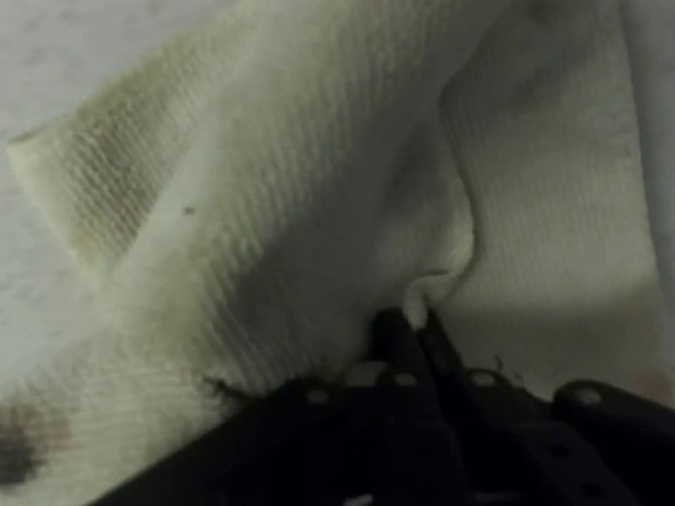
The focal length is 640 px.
Estimate how far from the lens the cloth at (284, 131) is. Answer in cm. Tell me briefly.

12.9 centimeters.

From this vantage point, how far off is point (143, 139) (cm)? Tell me briefly.

About 14.3 centimeters.

whats closer to the camera point (187, 295) or point (516, 300)
Tell me briefly.

Point (187, 295) is nearer.

the depth at point (387, 218) (cm)? Tell me briefly.

Approximately 15.4 centimeters.

What's the depth of point (238, 24) in this frame (cm)? Tell me briefly.

Roughly 13.5 centimeters from the viewpoint.

What is the distance between the camera and point (301, 48) (cm)? Tell me briefly.

It's 12.8 centimeters away.

Camera distance of point (236, 261) (cm)? Tell me briefly.

That's 13.0 centimeters.

